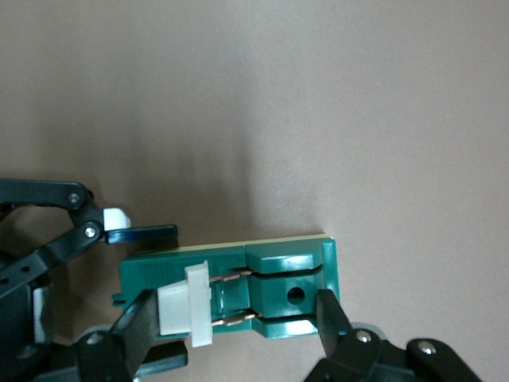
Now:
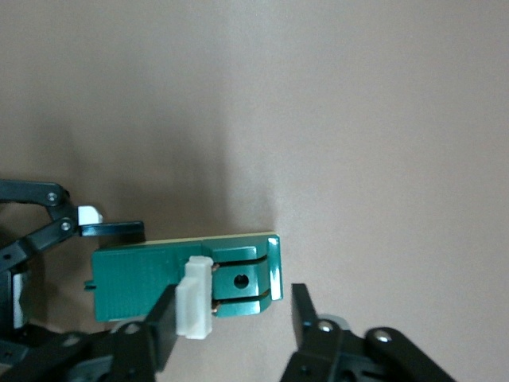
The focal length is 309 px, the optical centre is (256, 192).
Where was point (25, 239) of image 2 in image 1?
[45, 248]
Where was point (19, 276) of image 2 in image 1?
[40, 291]
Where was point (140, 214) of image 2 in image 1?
[172, 216]
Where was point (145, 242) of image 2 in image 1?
[179, 248]
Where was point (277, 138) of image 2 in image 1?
[326, 124]
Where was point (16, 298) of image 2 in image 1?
[36, 316]
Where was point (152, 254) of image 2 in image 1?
[188, 263]
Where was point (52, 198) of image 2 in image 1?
[73, 200]
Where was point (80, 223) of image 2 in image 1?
[106, 228]
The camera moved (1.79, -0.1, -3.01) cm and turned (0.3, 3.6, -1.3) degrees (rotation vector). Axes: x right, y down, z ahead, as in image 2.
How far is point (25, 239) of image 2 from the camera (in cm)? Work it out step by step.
In image 1: (45, 248)
Lens distortion: small
Without the rotation = (45, 248) rotated by (-0.3, -3.6, 1.3) degrees = (14, 247)
Parallax in x = 14 - 25 = -11 px
Pixels from centre = 14 - 256 = -242 px
Depth = (focal length * move right - pixels from centre * move ahead) / parallax = (309 * 1.79 - (-242) * (-3.01)) / (-11) = (553.11 - 728.42) / (-11) = -175.31 / (-11) = 15.9 cm
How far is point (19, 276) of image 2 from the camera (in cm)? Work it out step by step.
In image 1: (40, 291)
Lens distortion: small
Without the rotation = (40, 291) rotated by (-0.3, -3.6, 1.3) degrees = (7, 292)
Parallax in y = 292 - 276 = 16 px
Pixels from centre = 292 - 192 = 100 px
Depth = (focal length * move down - pixels from centre * move ahead) / parallax = (309 * (-0.1) - 100 * (-3.01)) / 16 = (-30.9 - (-301)) / 16 = 270.1 / 16 = 16.9 cm
